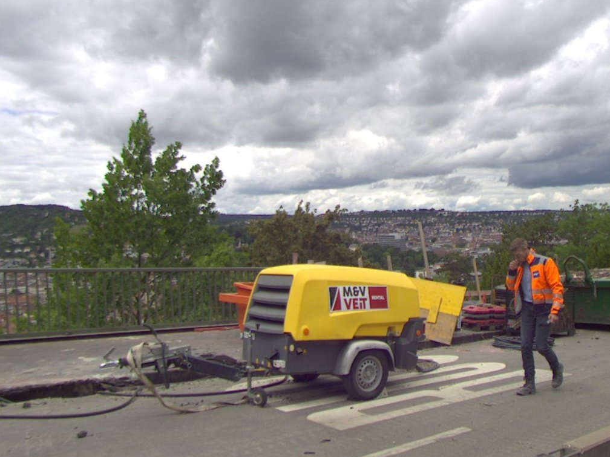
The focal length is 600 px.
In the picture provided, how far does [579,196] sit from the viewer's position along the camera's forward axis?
214 ft

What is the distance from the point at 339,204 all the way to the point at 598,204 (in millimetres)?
51962

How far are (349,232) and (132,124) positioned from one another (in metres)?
8.83

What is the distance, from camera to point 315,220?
2102 centimetres

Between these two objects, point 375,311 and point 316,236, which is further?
point 316,236

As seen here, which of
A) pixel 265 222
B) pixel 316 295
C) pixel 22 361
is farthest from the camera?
pixel 265 222

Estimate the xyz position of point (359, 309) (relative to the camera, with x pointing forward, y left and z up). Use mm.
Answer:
(6370, -592, -833)

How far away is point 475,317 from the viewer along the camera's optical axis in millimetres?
11458

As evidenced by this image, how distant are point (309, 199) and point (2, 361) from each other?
45.6 ft

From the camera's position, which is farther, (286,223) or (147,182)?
(286,223)

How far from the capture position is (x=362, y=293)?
21.1ft

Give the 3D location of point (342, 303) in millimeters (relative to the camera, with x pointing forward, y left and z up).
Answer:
(6227, -391, -752)

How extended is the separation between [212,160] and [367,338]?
1140cm

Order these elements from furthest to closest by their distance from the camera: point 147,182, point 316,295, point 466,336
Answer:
point 147,182, point 466,336, point 316,295

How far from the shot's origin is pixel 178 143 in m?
18.3

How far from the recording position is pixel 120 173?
675 inches

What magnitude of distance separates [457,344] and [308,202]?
11546 mm

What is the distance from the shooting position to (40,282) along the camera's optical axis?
908 centimetres

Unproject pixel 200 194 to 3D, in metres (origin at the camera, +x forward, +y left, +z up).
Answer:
(17.29, 2.95, 0.91)

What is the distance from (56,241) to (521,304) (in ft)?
48.2

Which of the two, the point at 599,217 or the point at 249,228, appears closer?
the point at 249,228

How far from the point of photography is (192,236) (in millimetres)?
18499

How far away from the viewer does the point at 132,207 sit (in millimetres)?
18887
